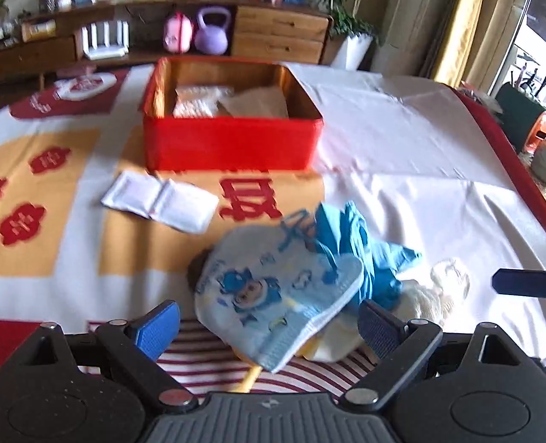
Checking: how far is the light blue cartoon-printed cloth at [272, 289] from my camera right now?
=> 18.8 cm
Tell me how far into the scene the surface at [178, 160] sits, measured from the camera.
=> 29.8 cm
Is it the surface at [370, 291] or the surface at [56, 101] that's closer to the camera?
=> the surface at [370, 291]
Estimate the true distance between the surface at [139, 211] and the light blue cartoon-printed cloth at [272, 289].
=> 14.1 cm
